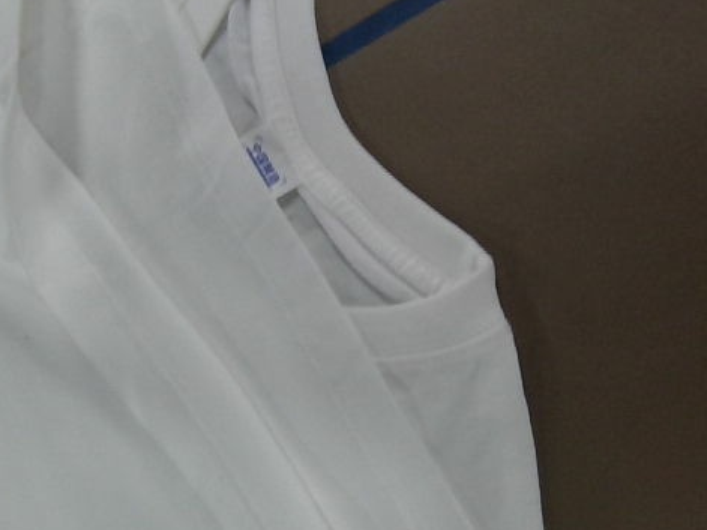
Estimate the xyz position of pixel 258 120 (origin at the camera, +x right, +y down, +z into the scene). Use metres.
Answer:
(-0.039, -0.060, 0.287)

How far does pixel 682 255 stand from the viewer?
243mm

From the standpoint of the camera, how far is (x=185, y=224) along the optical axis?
295mm

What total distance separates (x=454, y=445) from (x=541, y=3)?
0.546 ft

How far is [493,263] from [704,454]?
96mm

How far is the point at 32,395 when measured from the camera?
1.035 ft

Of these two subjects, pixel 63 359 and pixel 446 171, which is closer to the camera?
pixel 446 171

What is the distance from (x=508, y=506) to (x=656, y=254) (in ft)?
0.343

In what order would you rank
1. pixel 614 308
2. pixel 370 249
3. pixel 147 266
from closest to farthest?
1. pixel 614 308
2. pixel 370 249
3. pixel 147 266

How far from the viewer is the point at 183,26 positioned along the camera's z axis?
29.9 centimetres

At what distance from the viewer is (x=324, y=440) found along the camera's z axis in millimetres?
276

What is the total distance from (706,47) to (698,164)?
4.0 centimetres

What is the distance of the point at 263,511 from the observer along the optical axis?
0.930 ft

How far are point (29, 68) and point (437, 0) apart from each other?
192 mm

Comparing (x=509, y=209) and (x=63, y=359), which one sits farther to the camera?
(x=63, y=359)

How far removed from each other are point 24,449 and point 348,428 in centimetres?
15.9

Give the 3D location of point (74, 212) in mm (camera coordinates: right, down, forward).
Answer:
(-127, -24, 312)

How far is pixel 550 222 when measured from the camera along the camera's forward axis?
0.256 meters

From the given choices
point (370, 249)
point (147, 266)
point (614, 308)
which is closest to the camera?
point (614, 308)

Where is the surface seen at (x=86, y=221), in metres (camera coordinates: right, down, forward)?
(-0.121, -0.020, 0.310)

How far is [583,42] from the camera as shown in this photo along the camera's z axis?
25.4 cm

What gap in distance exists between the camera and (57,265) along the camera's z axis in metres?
0.314

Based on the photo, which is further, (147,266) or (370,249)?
(147,266)
